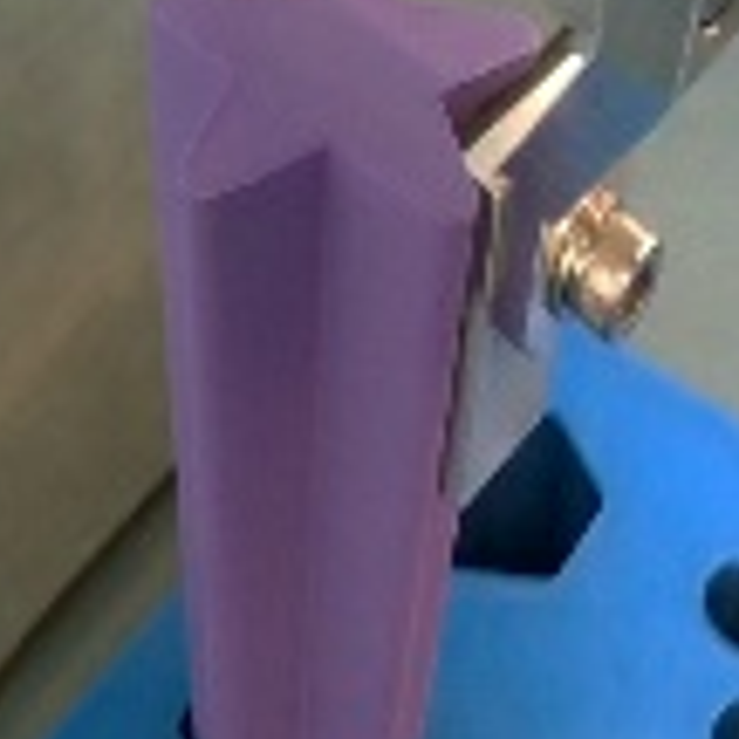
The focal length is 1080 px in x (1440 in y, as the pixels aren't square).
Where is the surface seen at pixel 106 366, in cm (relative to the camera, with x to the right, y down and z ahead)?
(-7.2, 0.0, 29.1)

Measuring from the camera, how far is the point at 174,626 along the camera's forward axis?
0.21 m

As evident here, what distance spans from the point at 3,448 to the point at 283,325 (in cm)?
16.7

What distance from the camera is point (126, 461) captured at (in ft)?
0.95

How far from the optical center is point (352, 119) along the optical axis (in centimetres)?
11.9

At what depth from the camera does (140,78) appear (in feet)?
1.02

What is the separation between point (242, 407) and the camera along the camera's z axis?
0.13m

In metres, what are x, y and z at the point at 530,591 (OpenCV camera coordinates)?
(0.033, 0.035, 0.220)

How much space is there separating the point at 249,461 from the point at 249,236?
0.03m

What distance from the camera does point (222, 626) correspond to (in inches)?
5.86

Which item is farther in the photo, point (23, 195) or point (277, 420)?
point (23, 195)

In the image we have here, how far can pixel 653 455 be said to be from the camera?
0.24 meters

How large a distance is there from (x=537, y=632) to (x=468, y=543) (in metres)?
0.06

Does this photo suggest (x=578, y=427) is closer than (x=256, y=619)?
No

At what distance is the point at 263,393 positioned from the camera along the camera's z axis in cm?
12.9

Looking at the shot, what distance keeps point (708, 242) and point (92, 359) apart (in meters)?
0.20

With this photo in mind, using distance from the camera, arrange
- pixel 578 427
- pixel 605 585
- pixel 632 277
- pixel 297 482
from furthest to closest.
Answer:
pixel 578 427
pixel 605 585
pixel 297 482
pixel 632 277

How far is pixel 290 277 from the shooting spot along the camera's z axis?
12.2cm

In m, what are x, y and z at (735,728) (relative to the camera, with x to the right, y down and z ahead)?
(0.071, 0.052, 0.207)

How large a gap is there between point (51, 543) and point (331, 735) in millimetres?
133

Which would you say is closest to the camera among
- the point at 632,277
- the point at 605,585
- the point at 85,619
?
the point at 632,277

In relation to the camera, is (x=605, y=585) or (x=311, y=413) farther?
(x=605, y=585)

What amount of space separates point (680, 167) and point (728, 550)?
7.39 inches
